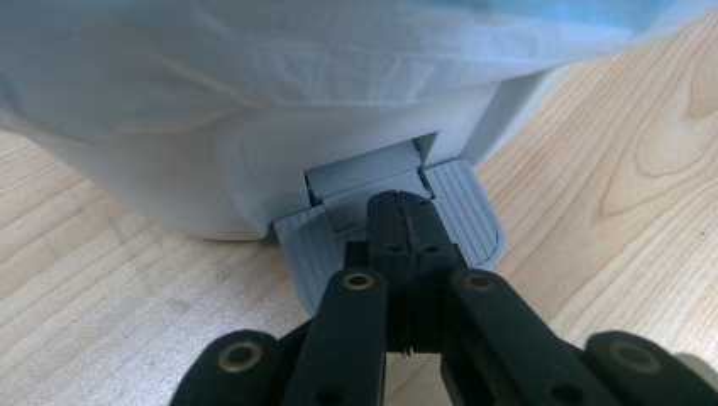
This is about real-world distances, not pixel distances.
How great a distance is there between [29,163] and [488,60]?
6.25 inches

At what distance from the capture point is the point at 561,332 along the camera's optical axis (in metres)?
0.117

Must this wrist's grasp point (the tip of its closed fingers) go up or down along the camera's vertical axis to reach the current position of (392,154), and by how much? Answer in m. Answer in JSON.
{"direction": "up", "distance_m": 0.020}

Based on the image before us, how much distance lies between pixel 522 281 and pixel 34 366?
0.493 ft

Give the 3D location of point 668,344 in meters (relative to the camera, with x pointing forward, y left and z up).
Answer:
(0.117, -0.100, -0.046)

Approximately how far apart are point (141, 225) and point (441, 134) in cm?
10.3

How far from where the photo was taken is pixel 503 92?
3.84 inches

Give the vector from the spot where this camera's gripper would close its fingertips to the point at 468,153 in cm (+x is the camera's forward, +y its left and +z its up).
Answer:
(0.0, -2.3, 2.2)

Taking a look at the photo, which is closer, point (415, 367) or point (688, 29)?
point (415, 367)

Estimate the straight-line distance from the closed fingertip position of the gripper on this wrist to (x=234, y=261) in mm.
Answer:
53

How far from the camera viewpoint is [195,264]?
0.119m

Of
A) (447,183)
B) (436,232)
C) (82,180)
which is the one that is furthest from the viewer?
(82,180)

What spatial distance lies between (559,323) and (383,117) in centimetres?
8.9

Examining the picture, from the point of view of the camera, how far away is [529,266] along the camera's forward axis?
0.125m

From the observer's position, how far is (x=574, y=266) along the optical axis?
126 mm

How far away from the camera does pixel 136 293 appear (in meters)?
0.114

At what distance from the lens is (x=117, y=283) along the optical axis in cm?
11.5

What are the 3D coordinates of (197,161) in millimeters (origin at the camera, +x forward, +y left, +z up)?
(73, 32, 8)

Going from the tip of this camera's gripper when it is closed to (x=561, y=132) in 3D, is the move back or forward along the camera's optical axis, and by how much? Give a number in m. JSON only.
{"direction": "forward", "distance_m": 0.037}

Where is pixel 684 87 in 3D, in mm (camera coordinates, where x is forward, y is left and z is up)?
(164, -148, 52)

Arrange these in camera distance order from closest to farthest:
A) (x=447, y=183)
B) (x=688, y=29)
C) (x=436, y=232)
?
(x=436, y=232)
(x=447, y=183)
(x=688, y=29)

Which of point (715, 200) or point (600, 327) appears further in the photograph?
point (715, 200)

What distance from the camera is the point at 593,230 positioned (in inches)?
5.18

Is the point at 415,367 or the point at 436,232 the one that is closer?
the point at 436,232

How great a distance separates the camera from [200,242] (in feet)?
0.398

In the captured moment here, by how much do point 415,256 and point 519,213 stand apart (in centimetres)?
7.4
